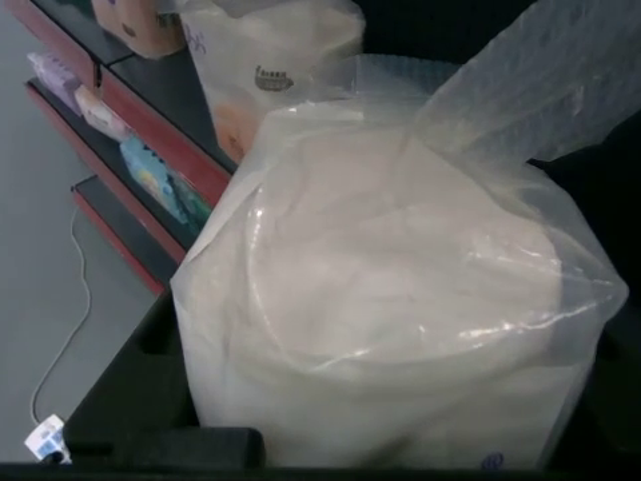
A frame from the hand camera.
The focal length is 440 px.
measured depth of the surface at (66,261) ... 57.5 in
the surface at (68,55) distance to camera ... 25.1 in
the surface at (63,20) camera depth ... 25.3 in
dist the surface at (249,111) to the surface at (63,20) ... 19.1 in
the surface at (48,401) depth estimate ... 48.5 in
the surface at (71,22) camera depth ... 25.2 in
